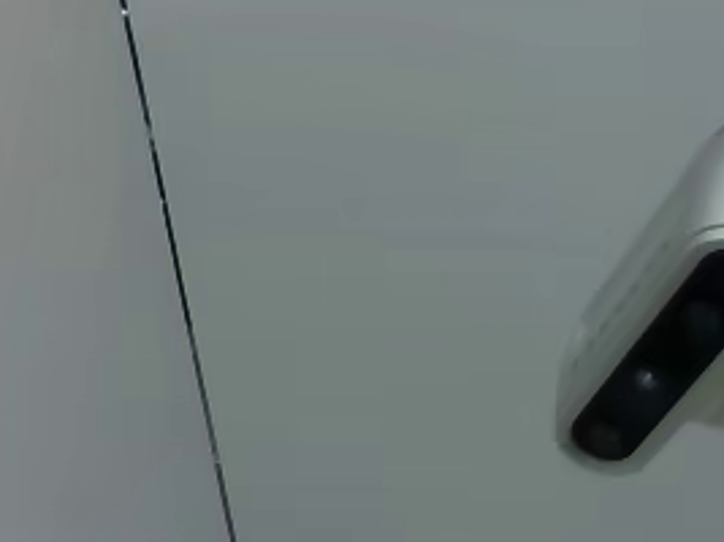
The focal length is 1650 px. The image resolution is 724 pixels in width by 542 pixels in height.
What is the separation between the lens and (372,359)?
3.052 ft

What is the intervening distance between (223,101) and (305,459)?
0.216 meters

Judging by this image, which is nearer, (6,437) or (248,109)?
(6,437)

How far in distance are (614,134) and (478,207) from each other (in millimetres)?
81

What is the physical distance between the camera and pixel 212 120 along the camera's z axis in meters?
0.971

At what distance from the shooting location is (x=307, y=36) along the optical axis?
959 millimetres

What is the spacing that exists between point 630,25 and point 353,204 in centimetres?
17.6

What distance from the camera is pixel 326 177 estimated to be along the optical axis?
0.948m

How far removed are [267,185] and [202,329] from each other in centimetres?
9.2

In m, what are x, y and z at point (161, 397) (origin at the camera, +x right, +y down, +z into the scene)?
(-0.111, 0.070, 0.914)

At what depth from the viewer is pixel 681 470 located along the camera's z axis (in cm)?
87.7

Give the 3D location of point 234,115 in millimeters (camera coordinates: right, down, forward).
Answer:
(-74, -92, 968)

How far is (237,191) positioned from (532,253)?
6.97 inches

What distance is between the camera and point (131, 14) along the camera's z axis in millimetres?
996

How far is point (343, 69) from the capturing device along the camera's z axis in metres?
0.951

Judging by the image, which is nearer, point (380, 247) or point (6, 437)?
point (6, 437)

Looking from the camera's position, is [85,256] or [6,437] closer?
[6,437]

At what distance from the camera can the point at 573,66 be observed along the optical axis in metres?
0.913

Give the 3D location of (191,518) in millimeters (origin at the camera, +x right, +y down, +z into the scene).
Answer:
(-94, 138, 907)

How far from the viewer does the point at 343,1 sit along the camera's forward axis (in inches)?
37.61

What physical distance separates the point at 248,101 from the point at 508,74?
0.152 m
